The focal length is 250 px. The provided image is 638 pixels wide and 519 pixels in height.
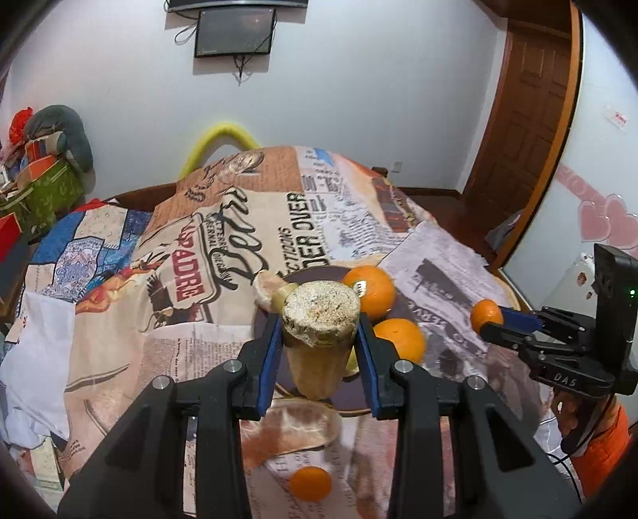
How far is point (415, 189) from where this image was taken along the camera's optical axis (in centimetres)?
200.7

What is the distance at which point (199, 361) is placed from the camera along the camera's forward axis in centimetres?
21.2

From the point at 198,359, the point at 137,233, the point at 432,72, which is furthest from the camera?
the point at 432,72

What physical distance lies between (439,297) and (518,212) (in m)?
1.717

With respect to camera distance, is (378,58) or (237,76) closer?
(237,76)

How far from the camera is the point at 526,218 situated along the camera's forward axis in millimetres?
991

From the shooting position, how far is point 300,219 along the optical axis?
0.472 metres

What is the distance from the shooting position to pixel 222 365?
0.076 meters

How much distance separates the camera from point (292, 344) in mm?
105

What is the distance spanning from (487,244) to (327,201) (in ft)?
5.544

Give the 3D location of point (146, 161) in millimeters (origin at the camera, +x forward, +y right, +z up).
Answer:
(1101, -1021, 565)

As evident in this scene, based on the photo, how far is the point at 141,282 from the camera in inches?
10.56

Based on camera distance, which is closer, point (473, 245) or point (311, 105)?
point (311, 105)

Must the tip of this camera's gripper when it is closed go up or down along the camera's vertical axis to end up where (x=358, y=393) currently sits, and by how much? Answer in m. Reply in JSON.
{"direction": "down", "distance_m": 0.102}

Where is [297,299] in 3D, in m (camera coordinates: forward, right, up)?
(0.108, -0.010, -0.019)

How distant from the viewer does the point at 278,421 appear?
0.546 feet

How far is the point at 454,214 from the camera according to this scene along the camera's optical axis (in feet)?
6.341

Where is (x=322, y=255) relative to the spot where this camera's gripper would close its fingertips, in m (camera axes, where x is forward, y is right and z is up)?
(0.263, 0.004, 0.038)

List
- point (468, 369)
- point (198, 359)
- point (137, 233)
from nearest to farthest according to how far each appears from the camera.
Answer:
point (198, 359) < point (468, 369) < point (137, 233)

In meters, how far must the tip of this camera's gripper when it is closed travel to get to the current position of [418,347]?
0.147

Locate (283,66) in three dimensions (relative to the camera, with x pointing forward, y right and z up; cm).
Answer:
(104.1, -20.2, 105.1)

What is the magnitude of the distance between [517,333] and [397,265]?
0.236 m

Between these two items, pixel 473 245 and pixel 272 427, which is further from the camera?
pixel 473 245

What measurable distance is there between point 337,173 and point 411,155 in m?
1.436

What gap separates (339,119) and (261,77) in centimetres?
55.9

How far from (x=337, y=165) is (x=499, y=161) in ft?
6.097

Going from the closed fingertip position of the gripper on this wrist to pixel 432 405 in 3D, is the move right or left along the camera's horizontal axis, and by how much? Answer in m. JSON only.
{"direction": "right", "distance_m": 0.033}
